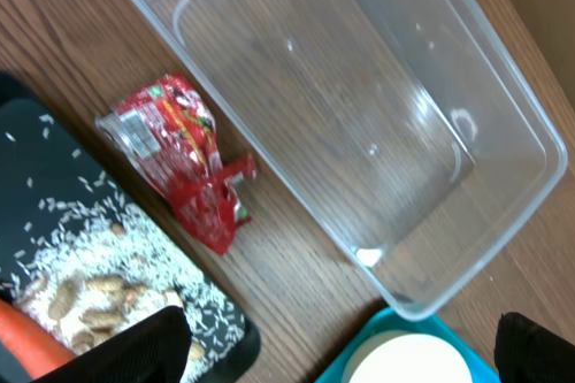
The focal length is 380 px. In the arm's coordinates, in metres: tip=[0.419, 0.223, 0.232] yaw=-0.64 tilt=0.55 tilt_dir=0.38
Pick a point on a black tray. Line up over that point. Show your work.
Black tray: pixel (35, 158)
Where the gripper would land: (258, 234)
Error right in the picture ~ -0.161 m
Error up in the picture ~ 0.060 m
Picture right, in the arm's axes = (cos(yaw), sin(yaw)) = (cos(-0.64), sin(-0.64)) = (0.802, -0.597)
Picture up, in the arm's axes = (-sin(yaw), cos(yaw)) = (0.597, 0.802)
Move = error right * picture right + error up * picture up = -0.161 * (0.802, -0.597) + 0.060 * (0.597, 0.802) = (-0.093, 0.144) m
New position = tip + move = (0.419, 0.223) + (-0.093, 0.144) = (0.326, 0.367) m
Length of the move = sqrt((-0.093)**2 + 0.144**2) = 0.171 m
Lined up already (within 0.02 m)? 0.171 >= 0.02, so no
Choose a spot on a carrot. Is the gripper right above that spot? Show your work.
Carrot: pixel (37, 350)
Where the gripper would land: (258, 234)
Error right in the picture ~ -0.152 m
Error up in the picture ~ -0.074 m
Picture right, in the arm's axes = (cos(yaw), sin(yaw)) = (cos(-0.64), sin(-0.64)) = (0.802, -0.597)
Picture up, in the arm's axes = (-sin(yaw), cos(yaw)) = (0.597, 0.802)
Move = error right * picture right + error up * picture up = -0.152 * (0.802, -0.597) + (-0.074) * (0.597, 0.802) = (-0.166, 0.031) m
New position = tip + move = (0.419, 0.223) + (-0.166, 0.031) = (0.253, 0.254) m
Length of the move = sqrt((-0.166)**2 + 0.031**2) = 0.169 m
Lined up (within 0.02 m)? 0.169 >= 0.02, so no
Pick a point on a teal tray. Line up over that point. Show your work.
Teal tray: pixel (384, 321)
Where the gripper would land: (258, 234)
Error right in the picture ~ 0.114 m
Error up in the picture ~ -0.082 m
Picture right, in the arm's axes = (cos(yaw), sin(yaw)) = (cos(-0.64), sin(-0.64)) = (0.802, -0.597)
Picture up, in the arm's axes = (-sin(yaw), cos(yaw)) = (0.597, 0.802)
Move = error right * picture right + error up * picture up = 0.114 * (0.802, -0.597) + (-0.082) * (0.597, 0.802) = (0.042, -0.134) m
New position = tip + move = (0.419, 0.223) + (0.042, -0.134) = (0.461, 0.089) m
Length of the move = sqrt(0.042**2 + (-0.134)**2) = 0.140 m
Lined up already (within 0.02 m)? 0.140 >= 0.02, so no
